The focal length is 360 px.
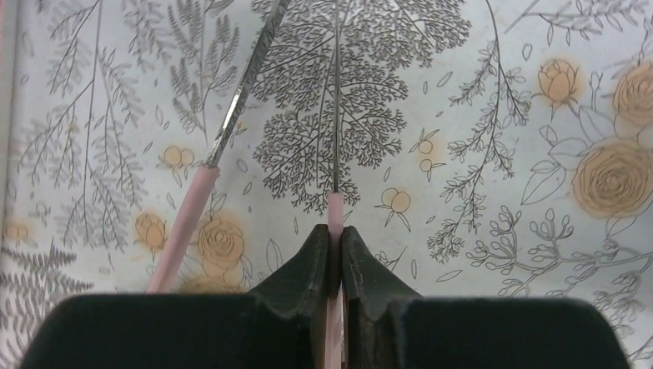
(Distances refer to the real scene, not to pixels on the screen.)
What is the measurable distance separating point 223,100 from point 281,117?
0.100ft

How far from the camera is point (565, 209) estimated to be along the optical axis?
175mm

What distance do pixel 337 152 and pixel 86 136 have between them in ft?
0.44

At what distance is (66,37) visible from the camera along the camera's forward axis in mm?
187

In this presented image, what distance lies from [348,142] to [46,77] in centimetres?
16.1

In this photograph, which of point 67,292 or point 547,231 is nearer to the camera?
point 547,231

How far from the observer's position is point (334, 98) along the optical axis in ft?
0.58

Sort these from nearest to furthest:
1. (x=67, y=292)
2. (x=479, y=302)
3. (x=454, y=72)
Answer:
(x=479, y=302), (x=454, y=72), (x=67, y=292)

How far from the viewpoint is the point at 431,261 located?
18.7 cm

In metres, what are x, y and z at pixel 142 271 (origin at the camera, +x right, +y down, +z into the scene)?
(-0.104, 0.050, 0.205)

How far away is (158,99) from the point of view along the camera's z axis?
18.8 centimetres

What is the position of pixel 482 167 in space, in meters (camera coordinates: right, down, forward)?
(0.077, -0.009, 0.176)

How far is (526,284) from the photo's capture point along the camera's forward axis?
0.601 feet

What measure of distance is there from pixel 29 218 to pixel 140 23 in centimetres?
12.7

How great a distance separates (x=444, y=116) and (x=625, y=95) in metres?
0.08

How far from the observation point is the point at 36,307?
21.7 centimetres

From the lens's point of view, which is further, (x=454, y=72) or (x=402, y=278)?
(x=402, y=278)

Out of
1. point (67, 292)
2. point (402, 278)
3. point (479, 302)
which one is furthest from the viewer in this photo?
point (67, 292)

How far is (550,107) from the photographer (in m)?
0.17

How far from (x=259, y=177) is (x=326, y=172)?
3.5 centimetres

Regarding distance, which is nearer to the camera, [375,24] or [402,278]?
[375,24]

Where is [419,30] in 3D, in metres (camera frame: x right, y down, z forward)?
(0.043, -0.072, 0.168)

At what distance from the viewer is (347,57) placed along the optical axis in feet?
0.57
